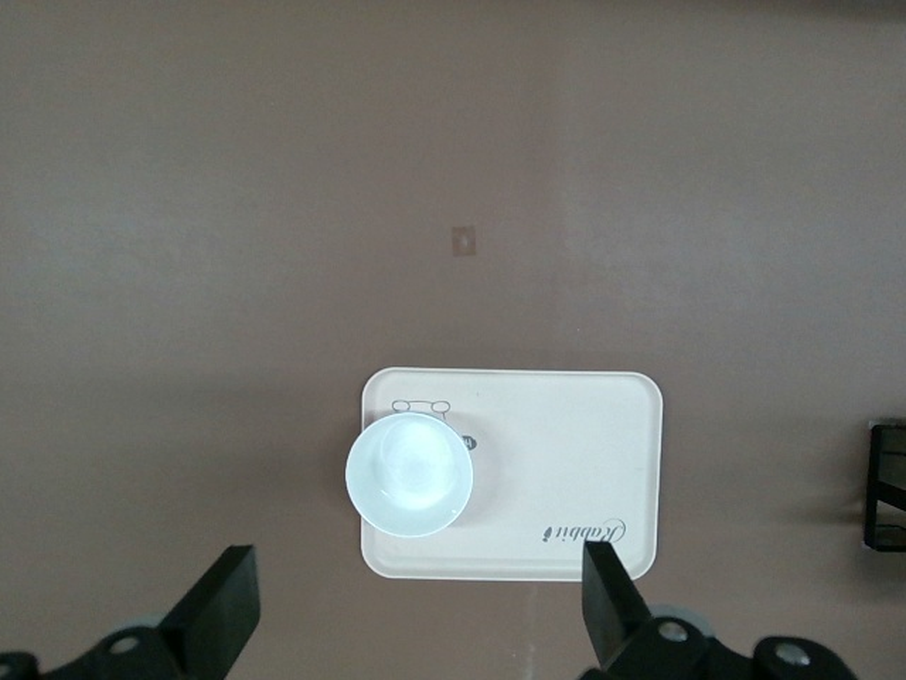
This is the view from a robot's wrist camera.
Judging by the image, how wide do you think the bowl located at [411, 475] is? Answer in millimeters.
118 mm
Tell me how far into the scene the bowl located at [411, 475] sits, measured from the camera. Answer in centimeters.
55.3 cm
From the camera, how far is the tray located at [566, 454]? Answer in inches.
22.3 in
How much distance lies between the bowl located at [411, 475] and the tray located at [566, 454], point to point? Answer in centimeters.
16.1 cm
